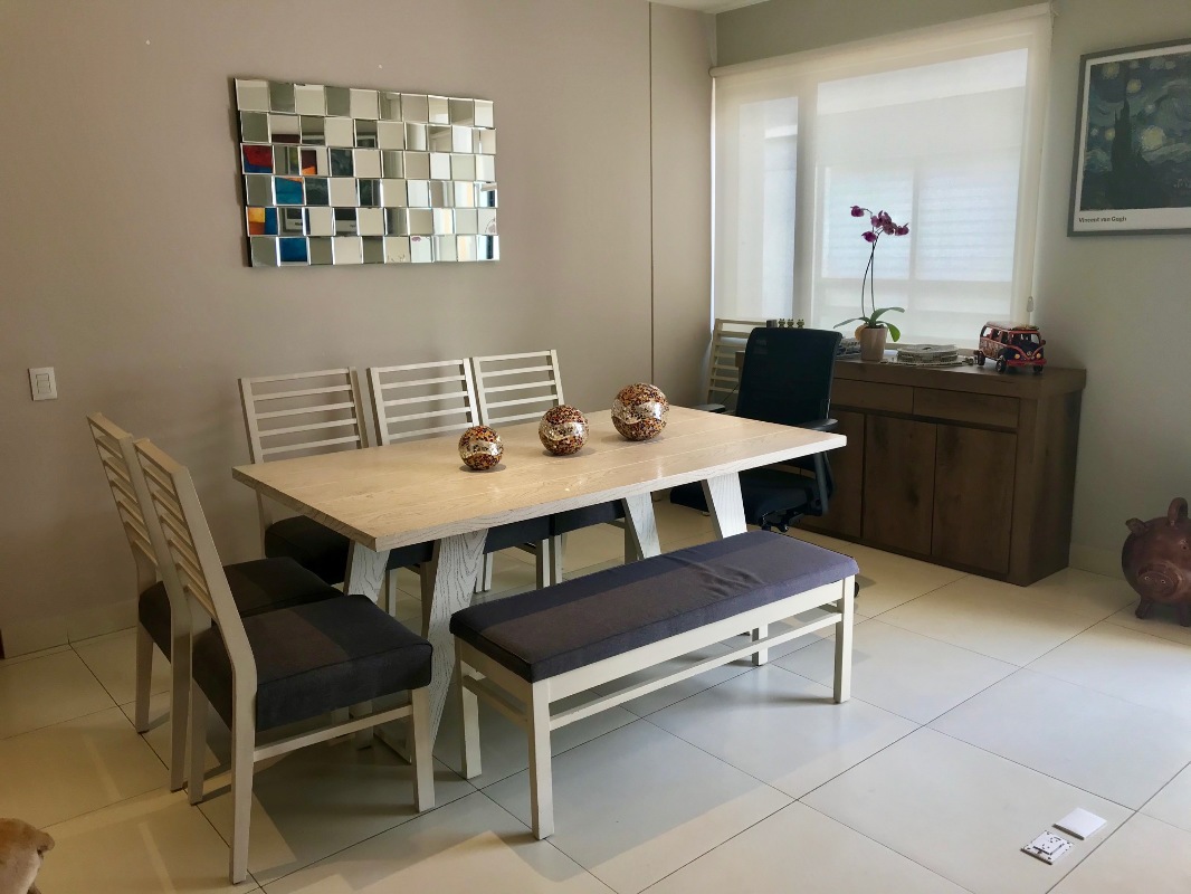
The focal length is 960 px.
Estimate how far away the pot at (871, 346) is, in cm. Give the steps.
Edges: (876, 326), (876, 362)
Actual size ≈ 16.7 cm
Size in pixels = 362 − 326 = 36 px
Depth = focal length × actual size ÷ size in pixels = 960 × 16.7 ÷ 36 = 445.3 cm
